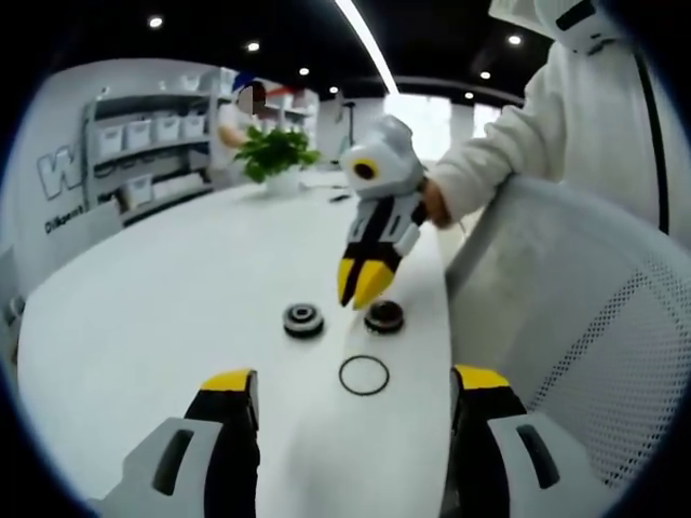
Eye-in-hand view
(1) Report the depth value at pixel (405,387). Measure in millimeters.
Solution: 172 mm.
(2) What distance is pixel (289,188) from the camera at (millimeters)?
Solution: 880 mm.
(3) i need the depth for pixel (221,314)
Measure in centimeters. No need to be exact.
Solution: 25 cm.
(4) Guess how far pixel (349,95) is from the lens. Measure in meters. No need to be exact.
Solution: 4.24 m.
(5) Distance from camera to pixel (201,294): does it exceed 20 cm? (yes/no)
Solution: Yes.
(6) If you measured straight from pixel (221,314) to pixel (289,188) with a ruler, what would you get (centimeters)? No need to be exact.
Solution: 74 cm.
